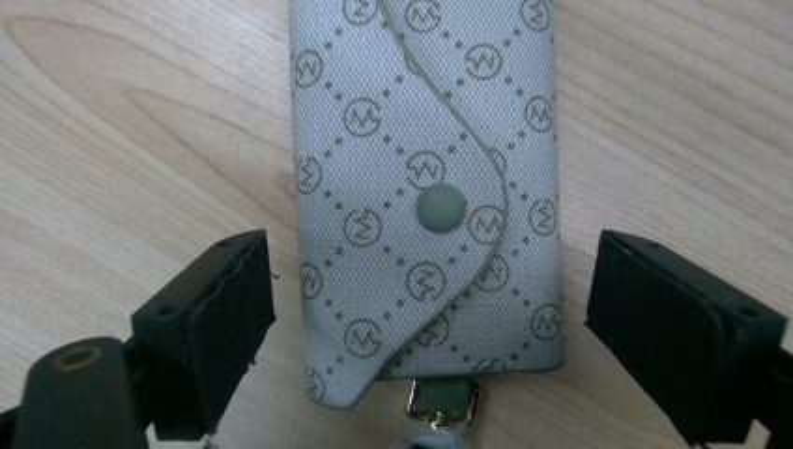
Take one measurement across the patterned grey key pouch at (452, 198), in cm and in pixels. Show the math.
Real size ≈ 6.0 cm
Edge pixels: (298, 204), (556, 195)
Apparent size = √((556 − 298)² + (204 − 195)²) = 258 px
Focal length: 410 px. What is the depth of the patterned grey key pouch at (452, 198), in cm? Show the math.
Depth = focal length × real size ÷ apparent size = 410 × 6.0 ÷ 258 = 9.5 cm
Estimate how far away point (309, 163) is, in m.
0.091
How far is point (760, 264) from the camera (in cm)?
11.5
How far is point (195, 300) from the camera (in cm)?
6.3
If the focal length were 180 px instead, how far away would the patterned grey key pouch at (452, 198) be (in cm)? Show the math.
Depth = focal length × real size ÷ apparent size = 180 × 6.0 ÷ 258 = 4.2 cm
